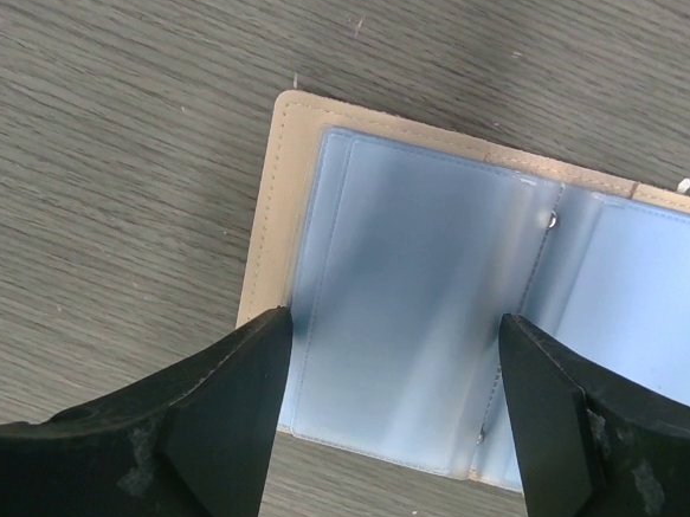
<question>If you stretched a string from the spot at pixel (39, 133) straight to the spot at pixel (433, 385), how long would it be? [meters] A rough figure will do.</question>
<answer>roughly 0.14 m</answer>
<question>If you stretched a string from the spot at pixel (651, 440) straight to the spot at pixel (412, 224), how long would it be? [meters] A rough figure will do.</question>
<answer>roughly 0.10 m</answer>
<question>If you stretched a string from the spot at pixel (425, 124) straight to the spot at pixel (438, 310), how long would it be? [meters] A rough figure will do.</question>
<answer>roughly 0.05 m</answer>
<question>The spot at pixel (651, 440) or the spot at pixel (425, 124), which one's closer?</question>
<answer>The spot at pixel (651, 440), it seems.</answer>
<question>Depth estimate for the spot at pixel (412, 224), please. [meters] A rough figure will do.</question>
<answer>I'd estimate 0.14 m.</answer>
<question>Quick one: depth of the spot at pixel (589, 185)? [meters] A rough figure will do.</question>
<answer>Maybe 0.14 m.</answer>
